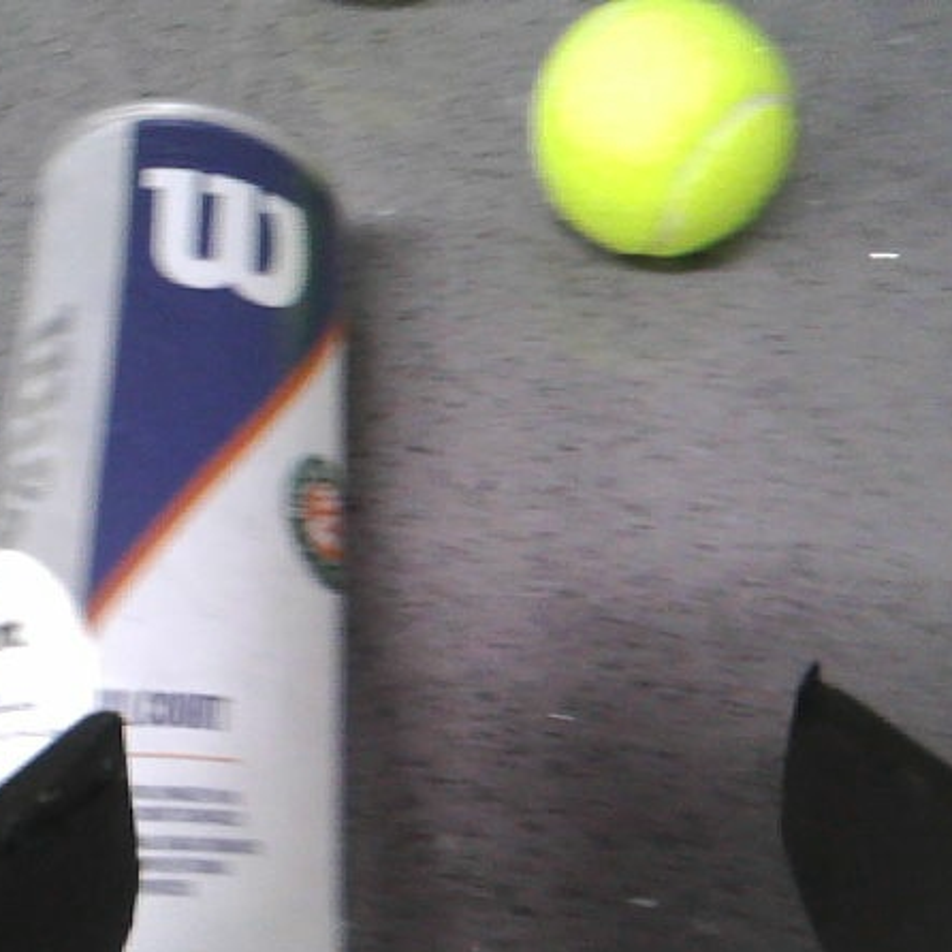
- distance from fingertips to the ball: 20.0 centimetres
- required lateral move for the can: Left
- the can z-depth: 19.8 centimetres
